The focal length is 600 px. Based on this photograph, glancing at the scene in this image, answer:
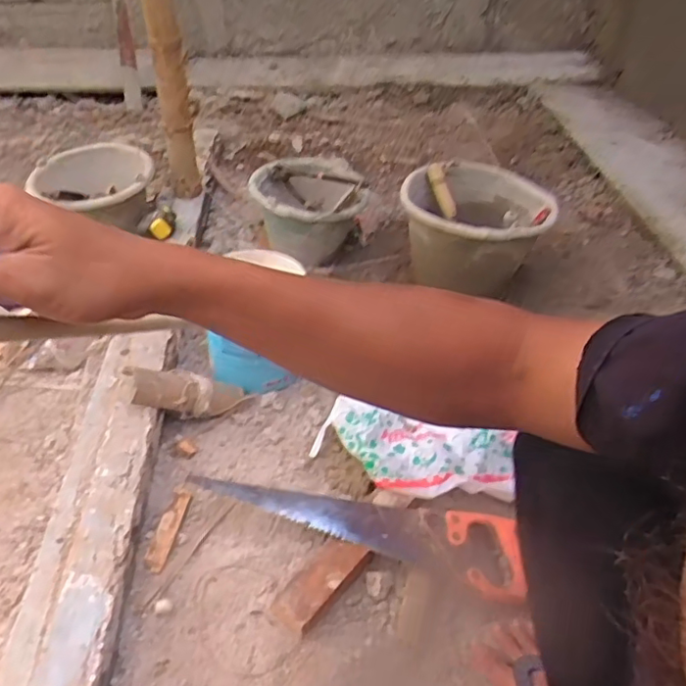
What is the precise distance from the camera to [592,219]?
1367 millimetres

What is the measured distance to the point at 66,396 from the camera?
40.07 inches

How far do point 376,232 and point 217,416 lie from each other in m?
0.602

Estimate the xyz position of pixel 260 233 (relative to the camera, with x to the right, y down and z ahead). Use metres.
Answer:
(-0.188, -0.249, 1.357)

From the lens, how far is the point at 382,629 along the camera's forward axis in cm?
73.1

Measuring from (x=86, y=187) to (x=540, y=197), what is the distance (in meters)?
0.966

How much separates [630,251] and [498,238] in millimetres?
448

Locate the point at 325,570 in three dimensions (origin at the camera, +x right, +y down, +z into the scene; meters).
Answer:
(-0.021, 0.281, 0.737)

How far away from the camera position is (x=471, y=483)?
0.813 m

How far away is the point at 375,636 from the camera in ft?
2.373

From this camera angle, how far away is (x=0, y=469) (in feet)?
2.945

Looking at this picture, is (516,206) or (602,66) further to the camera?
(602,66)

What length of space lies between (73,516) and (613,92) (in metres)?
1.762

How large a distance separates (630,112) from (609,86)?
15.0 cm

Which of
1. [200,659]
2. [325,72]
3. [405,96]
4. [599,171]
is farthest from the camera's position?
[325,72]

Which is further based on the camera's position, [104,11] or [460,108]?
[104,11]

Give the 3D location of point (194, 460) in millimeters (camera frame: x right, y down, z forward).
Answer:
(-227, 179, 911)

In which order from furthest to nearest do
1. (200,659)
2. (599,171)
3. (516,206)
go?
(599,171)
(516,206)
(200,659)

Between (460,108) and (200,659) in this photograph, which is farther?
(460,108)

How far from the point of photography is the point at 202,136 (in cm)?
158.7

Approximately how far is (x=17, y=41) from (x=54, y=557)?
222.4 centimetres

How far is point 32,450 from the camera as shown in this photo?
921 mm

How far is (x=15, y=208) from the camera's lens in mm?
299
